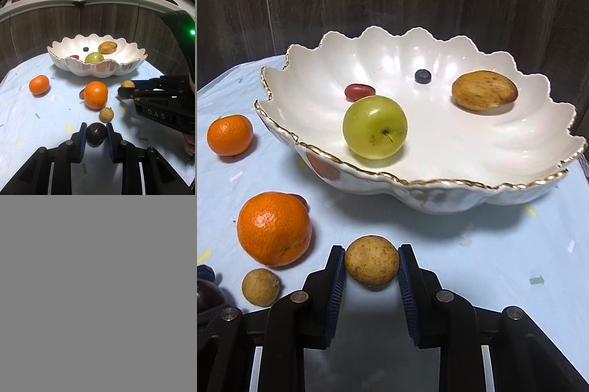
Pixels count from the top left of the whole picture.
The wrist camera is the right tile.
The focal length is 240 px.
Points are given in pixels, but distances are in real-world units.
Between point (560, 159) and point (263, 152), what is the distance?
245mm

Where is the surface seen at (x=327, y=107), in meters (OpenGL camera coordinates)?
(-0.066, 0.091, -0.222)

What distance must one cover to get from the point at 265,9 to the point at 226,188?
40.5cm

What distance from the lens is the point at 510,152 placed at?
19.8 cm

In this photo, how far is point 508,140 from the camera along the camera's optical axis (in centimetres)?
21.2

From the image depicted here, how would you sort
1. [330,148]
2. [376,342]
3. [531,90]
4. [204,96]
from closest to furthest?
1. [376,342]
2. [330,148]
3. [531,90]
4. [204,96]

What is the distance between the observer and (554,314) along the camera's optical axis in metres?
0.12

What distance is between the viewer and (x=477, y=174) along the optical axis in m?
0.18

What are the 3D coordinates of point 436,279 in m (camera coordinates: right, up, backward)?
(0.019, -0.035, -0.095)

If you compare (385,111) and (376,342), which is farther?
(385,111)

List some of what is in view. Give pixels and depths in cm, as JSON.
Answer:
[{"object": "tan longan", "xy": [372, 265], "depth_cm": 10.6}, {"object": "blueberry", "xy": [423, 75], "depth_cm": 27.0}, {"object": "brown fruit", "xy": [484, 91], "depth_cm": 22.0}, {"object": "dark wood-panelled wall", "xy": [214, 22], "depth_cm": 27.1}, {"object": "green apple", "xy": [375, 127], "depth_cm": 15.6}, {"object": "red grape", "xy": [359, 92], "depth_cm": 22.9}]

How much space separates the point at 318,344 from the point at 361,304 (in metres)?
0.06

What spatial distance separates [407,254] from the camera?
0.369 feet

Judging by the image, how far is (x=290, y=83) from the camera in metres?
0.18

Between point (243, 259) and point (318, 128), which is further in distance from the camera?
point (318, 128)

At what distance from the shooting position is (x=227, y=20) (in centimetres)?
28.5

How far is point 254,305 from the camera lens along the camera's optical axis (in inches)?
4.44

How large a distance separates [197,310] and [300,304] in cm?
7.5
